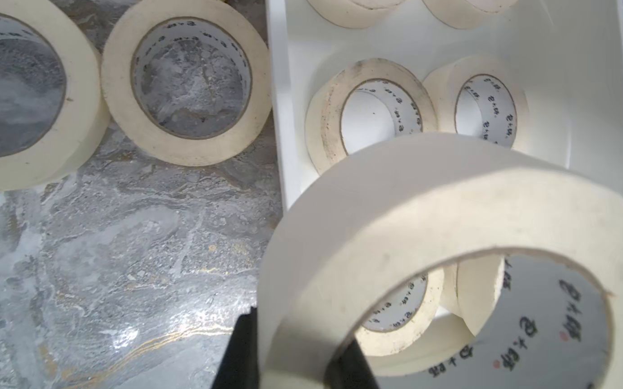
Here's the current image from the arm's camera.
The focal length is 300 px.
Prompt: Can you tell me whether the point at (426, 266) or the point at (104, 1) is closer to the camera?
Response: The point at (426, 266)

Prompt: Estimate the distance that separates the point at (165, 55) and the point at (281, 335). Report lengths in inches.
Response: About 9.0 inches

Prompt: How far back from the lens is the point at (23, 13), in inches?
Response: About 6.4 inches

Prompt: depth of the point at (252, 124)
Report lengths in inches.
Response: About 8.4 inches

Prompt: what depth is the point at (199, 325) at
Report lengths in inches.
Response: About 9.7 inches

